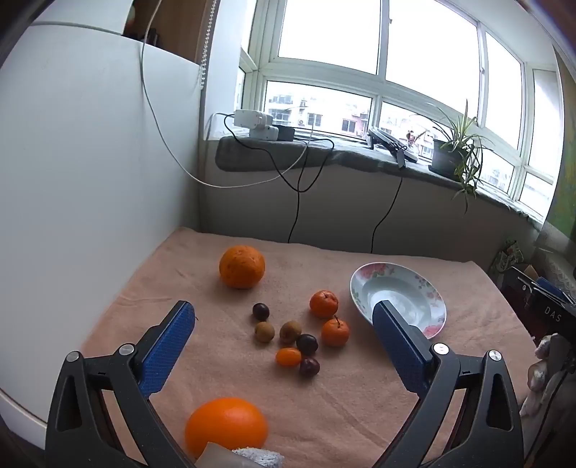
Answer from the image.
Of the large orange located at x=243, y=265 or the small orange fruit located at x=334, y=333, which would a right-moving sweep hit last?
Options: the large orange | the small orange fruit
-> the small orange fruit
Which appears later when sweeping across the photo from right to left, the small orange fruit located at x=334, y=333 or the large orange located at x=243, y=265?
Options: the large orange | the small orange fruit
-> the large orange
If the image is split into two equal columns numbered 0 and 1 from the right, which holds the flowered plate located at x=414, y=298, column 1 or column 0?
Options: column 0 | column 1
-> column 0
